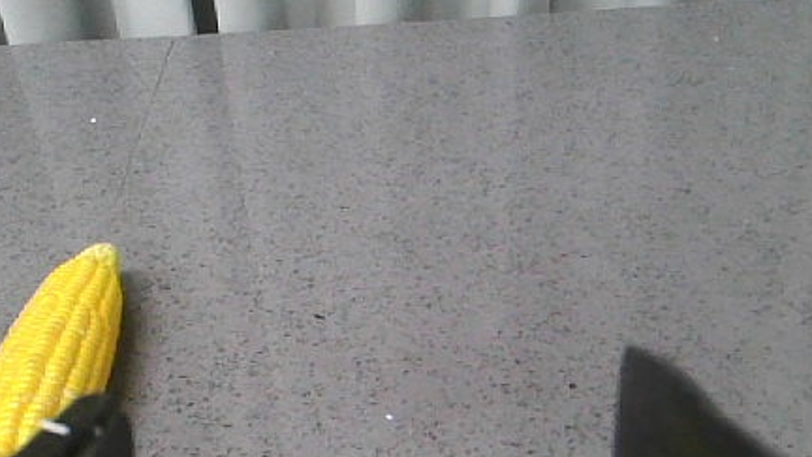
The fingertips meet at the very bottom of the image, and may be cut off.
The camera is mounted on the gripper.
For the next grasp on the corn at <55, 354>, shift left or shift right?
=> Left
What's the along-axis gap between the gripper tips and the corn at <55, 354>? A rough figure will do. Don't use digits.
=> Twenty-three centimetres
